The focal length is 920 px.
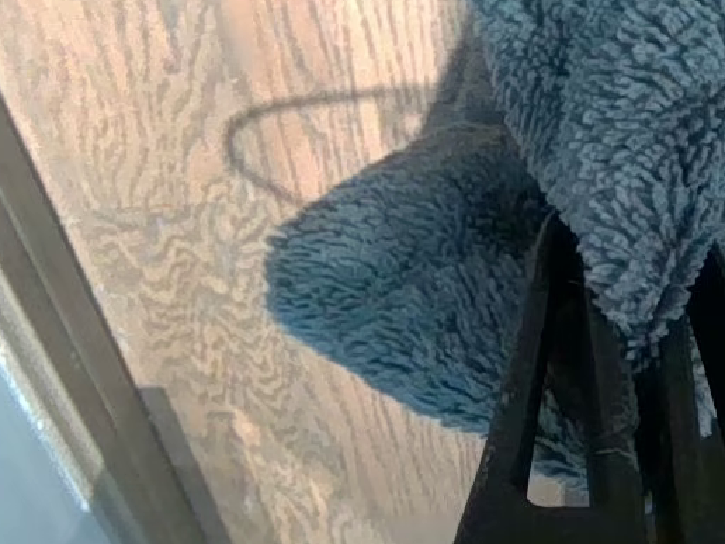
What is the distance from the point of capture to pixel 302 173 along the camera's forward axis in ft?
1.681

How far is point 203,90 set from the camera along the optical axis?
0.487 meters

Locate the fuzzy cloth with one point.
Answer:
(628, 63)

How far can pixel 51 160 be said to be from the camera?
1.723 ft

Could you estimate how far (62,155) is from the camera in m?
0.523

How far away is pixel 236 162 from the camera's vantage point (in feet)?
1.685

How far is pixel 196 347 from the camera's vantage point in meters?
0.609

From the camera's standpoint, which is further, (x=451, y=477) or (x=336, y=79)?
(x=451, y=477)

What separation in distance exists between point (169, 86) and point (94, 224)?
0.346ft

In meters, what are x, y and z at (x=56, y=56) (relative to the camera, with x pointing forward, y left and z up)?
(0.483, 0.144, 0.105)

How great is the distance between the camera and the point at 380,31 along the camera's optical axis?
454 mm

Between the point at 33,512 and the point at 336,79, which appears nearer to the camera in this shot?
the point at 336,79

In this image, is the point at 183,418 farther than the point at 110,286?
Yes

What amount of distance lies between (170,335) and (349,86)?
0.706 ft

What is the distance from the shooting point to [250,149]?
507 millimetres

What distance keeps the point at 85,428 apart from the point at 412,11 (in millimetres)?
313

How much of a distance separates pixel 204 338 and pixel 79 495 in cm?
11.7

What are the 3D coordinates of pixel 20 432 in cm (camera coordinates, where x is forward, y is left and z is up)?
(54.1, 18.0, -8.7)
